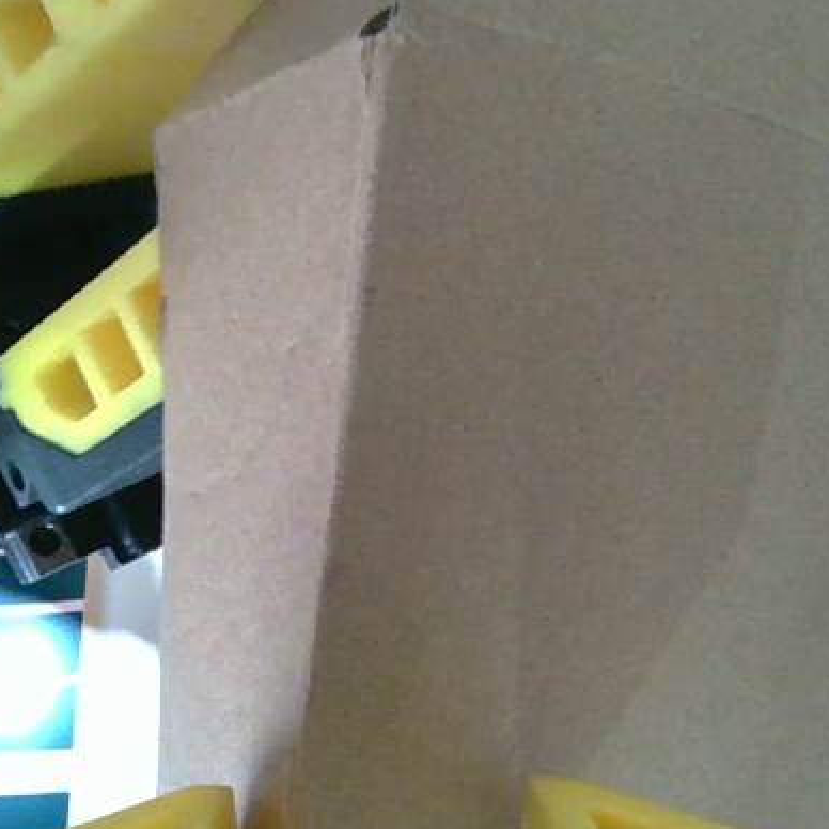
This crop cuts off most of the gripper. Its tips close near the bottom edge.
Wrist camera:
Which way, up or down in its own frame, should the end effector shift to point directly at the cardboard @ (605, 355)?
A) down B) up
B
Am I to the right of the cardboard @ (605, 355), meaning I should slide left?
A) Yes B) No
B
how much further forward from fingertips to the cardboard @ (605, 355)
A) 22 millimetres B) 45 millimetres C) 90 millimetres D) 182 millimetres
A
